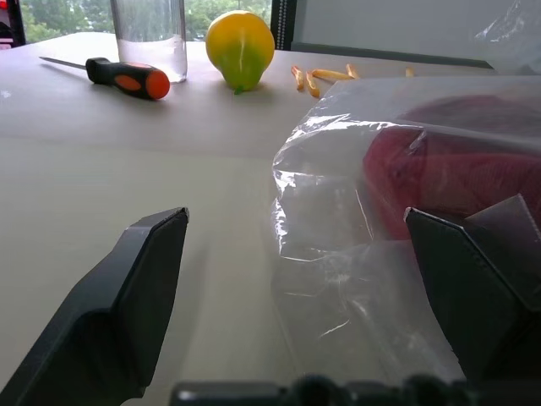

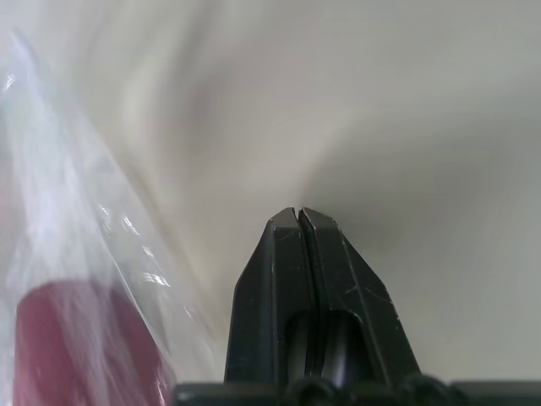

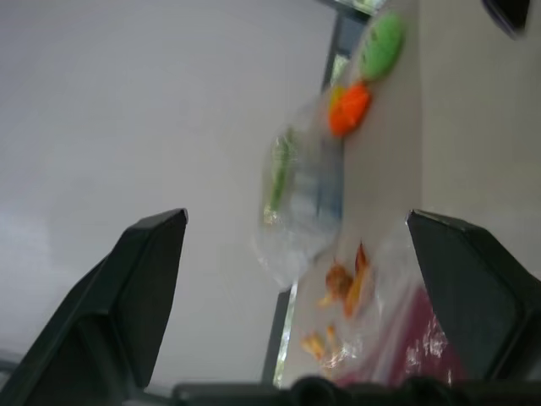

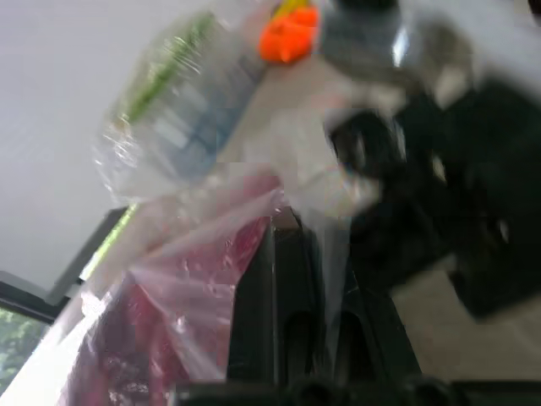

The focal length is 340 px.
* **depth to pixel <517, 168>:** 7.4 cm.
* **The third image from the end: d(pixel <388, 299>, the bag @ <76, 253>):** 11.5 cm.
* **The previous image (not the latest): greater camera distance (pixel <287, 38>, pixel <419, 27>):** Pixel <287, 38>.
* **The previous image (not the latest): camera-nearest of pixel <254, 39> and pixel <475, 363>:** Pixel <475, 363>.
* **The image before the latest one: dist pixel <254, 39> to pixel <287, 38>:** 9.5 cm.
